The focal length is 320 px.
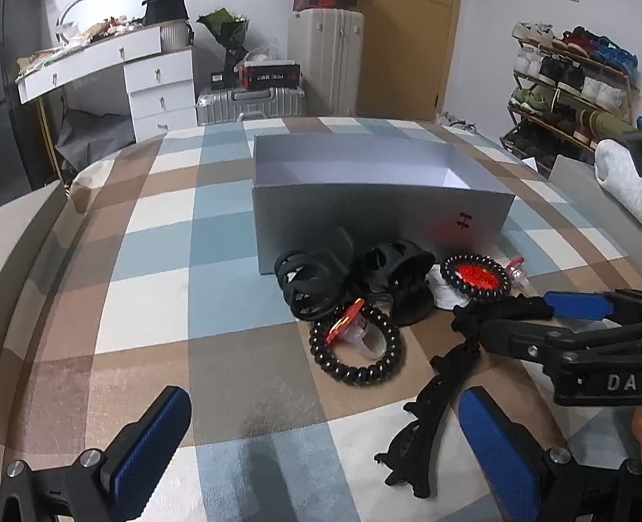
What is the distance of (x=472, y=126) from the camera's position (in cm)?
180.3

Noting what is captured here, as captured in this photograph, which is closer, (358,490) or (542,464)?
(542,464)

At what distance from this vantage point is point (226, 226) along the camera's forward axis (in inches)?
9.75

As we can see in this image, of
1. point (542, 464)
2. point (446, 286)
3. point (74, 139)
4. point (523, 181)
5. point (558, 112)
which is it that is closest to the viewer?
point (542, 464)

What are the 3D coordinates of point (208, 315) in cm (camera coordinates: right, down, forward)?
(-6.7, 3.1, 17.8)

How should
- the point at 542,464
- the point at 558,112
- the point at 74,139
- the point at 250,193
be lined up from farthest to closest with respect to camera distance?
the point at 74,139 → the point at 558,112 → the point at 250,193 → the point at 542,464

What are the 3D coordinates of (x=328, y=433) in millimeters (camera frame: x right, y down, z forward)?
(3, 78, 128)

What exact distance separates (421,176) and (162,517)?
319 millimetres

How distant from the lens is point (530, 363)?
6.34 inches

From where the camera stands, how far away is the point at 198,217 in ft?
0.843

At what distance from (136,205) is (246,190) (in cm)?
11.2

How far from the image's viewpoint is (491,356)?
16.5cm

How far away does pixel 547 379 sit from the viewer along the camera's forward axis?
0.151m

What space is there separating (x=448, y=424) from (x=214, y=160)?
0.356 m

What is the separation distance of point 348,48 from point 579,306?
1580 millimetres

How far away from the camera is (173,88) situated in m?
1.246

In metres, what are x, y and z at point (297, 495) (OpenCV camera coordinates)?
(-0.010, 0.097, 0.105)

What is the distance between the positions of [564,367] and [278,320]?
0.148m

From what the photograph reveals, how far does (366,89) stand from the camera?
194.5 centimetres

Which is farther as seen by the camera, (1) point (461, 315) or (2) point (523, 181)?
(2) point (523, 181)

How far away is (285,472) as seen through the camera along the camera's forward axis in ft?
0.370

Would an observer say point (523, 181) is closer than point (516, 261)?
No

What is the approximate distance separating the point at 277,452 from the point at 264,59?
1.718 m
